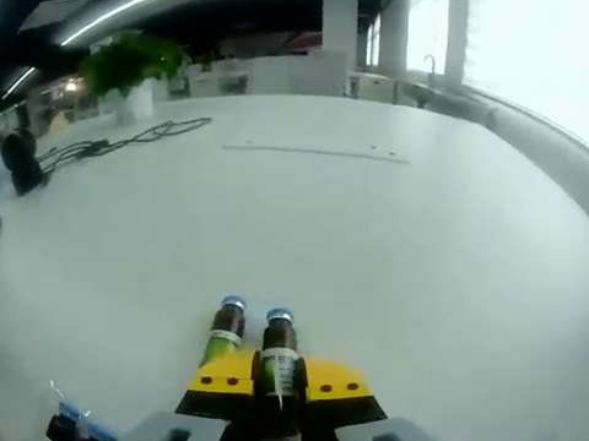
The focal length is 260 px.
The extra depth of the surface at (205, 104) over the surface at (178, 298) is 63.3cm.
Measured from the camera, the surface at (246, 208) is 25.4cm away.
The photo places the surface at (389, 170) at a depth of 34.1cm.
Taking depth into account, the surface at (408, 199) and the surface at (341, 254) are 13.0cm apart.
